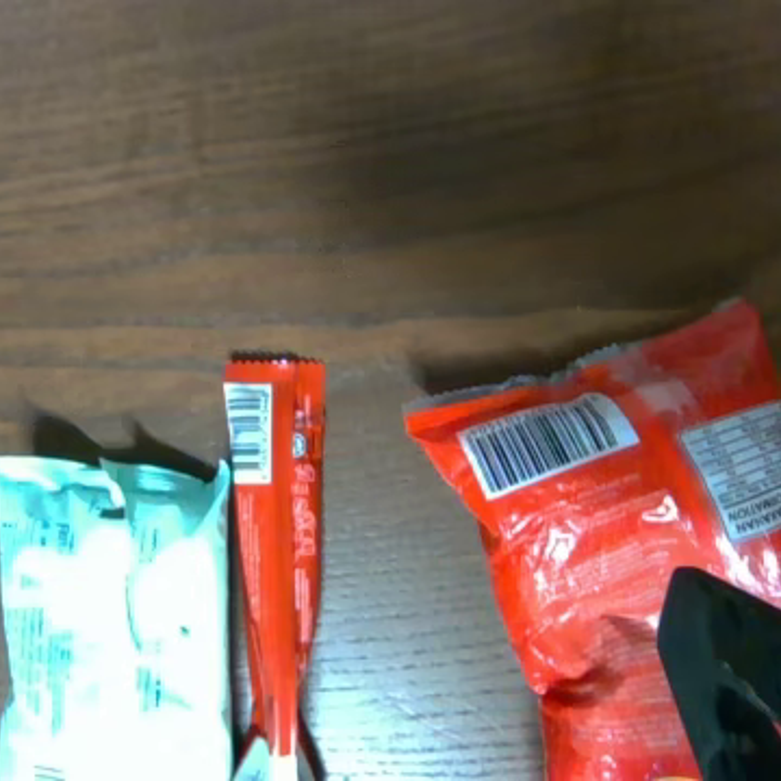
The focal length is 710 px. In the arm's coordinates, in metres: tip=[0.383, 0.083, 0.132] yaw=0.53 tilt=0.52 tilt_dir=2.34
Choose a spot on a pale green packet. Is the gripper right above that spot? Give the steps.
Pale green packet: at (113, 528)
Going straight down, the gripper lands at: (346, 525)
Error right in the image: about -0.070 m
Error up in the image: about 0.001 m
Image right, in the arm's axes = (cos(yaw), sin(yaw)) = (cos(0.53), sin(0.53)) = (0.863, 0.506)
Image up, in the arm's axes = (-sin(yaw), cos(yaw)) = (-0.506, 0.863)
Move = error right * image right + error up * image up = -0.070 * (0.863, 0.506) + 0.001 * (-0.506, 0.863) = (-0.061, -0.035) m
Goal = tip + move = (0.383, 0.083) + (-0.061, -0.035) = (0.322, 0.048) m
Distance to move = sqrt((-0.061)^2 + (-0.035)^2) = 0.070 m
Lined up (within 0.02 m)? 0.070 >= 0.02, so no
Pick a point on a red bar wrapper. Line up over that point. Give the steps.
Red bar wrapper: at (274, 389)
Going straight down, the gripper lands at: (346, 525)
Error right in the image: about -0.023 m
Error up in the image: about 0.045 m
Image right, in the arm's axes = (cos(yaw), sin(yaw)) = (cos(0.53), sin(0.53)) = (0.863, 0.506)
Image up, in the arm's axes = (-sin(yaw), cos(yaw)) = (-0.506, 0.863)
Move = error right * image right + error up * image up = -0.023 * (0.863, 0.506) + 0.045 * (-0.506, 0.863) = (-0.043, 0.027) m
Goal = tip + move = (0.383, 0.083) + (-0.043, 0.027) = (0.340, 0.110) m
Distance to move = sqrt((-0.043)^2 + 0.027^2) = 0.051 m
Lined up already (within 0.02 m)? 0.051 >= 0.02, so no
